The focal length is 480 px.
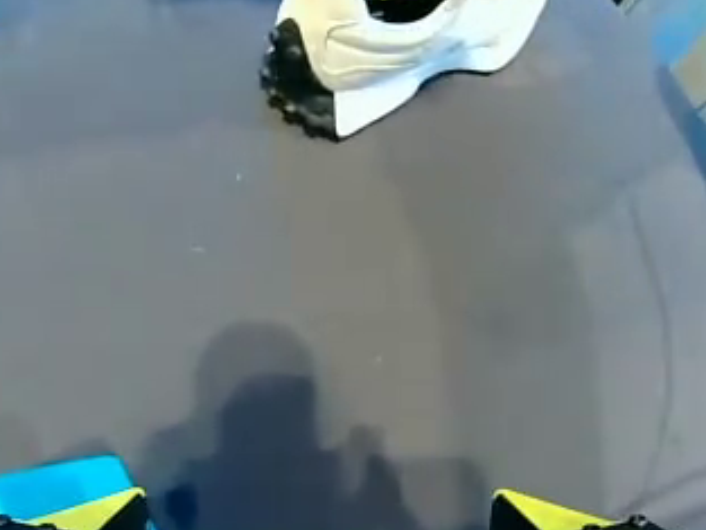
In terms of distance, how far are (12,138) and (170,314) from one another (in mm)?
203

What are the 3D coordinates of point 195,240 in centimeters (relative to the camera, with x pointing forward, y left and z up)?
(29.1, 9.9, 1.7)

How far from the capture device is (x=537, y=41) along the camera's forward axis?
0.398 m

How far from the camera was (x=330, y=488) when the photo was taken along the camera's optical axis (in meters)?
0.258

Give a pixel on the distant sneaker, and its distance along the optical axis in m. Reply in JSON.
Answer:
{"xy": [418, 23], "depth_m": 0.268}

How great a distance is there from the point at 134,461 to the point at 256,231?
0.162 m

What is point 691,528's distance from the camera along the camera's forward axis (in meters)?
0.282

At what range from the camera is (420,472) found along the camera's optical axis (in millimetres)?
268

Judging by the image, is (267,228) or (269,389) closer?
(269,389)

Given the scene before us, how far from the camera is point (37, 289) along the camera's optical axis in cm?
26.5

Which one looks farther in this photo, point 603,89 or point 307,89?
point 603,89

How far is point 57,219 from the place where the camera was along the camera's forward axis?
281 millimetres

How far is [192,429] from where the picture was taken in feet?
0.840

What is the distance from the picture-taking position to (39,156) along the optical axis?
29.3 centimetres

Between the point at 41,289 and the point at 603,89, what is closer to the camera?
the point at 41,289

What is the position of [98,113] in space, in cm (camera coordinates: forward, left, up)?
(30.9, 18.7, 11.8)

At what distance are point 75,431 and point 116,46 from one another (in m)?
0.299

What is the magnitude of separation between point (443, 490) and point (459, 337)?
3.84 inches
